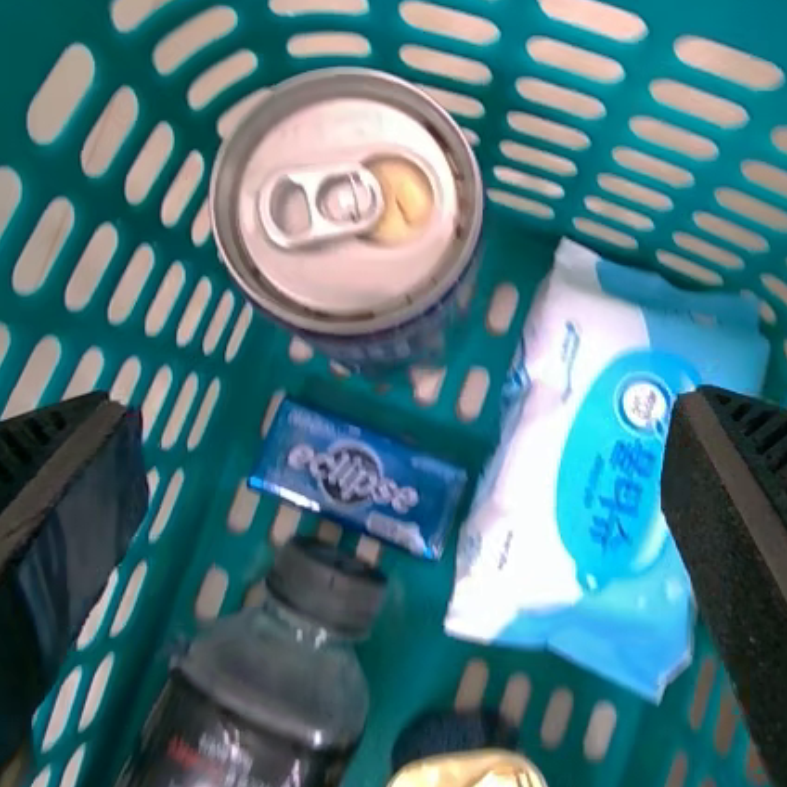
proximity winner the can seen at (348, 180) vs the dark bottle ... the can
proximity winner the small blue box vs the teal basket ... the teal basket
measured distance the small blue box seen at (348, 474) to the can seen at (348, 180) ... 14.8 cm
the can seen at (348, 180)_width ... 5.7 cm
longest side of the small blue box ... 7.5 cm
the small blue box breadth ... 3.5 cm
